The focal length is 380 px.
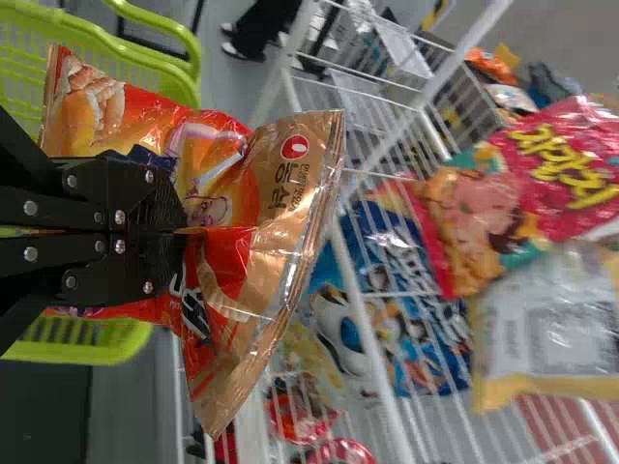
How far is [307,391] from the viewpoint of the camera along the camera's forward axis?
1.937ft

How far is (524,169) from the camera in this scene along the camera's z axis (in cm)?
39.0

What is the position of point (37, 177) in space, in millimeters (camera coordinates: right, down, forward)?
(-77, -15, 105)

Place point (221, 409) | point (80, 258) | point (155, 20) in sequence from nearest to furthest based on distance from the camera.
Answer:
point (80, 258) → point (221, 409) → point (155, 20)

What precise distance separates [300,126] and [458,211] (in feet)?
0.894

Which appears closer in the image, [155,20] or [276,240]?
[276,240]

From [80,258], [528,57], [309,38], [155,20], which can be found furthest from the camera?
[309,38]

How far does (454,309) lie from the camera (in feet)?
1.513

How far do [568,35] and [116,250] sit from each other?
221.6 centimetres

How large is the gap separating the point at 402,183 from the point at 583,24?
6.020 ft

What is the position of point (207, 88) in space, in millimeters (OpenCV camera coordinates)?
(-543, -725, 1941)

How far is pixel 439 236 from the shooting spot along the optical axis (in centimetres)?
42.4

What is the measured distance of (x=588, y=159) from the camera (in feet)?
1.197

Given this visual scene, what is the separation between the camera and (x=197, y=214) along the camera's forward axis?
0.199 metres

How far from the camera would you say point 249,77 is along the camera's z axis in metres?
2.157

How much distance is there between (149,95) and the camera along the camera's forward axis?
226 mm

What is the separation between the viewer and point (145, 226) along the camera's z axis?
0.493 feet

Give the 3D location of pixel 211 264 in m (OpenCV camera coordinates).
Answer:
(-0.046, 0.015, 0.170)

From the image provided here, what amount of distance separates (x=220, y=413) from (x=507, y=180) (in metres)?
0.357

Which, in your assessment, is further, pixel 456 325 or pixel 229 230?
pixel 456 325

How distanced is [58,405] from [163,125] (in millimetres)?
794

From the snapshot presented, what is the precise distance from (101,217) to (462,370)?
1.431 feet
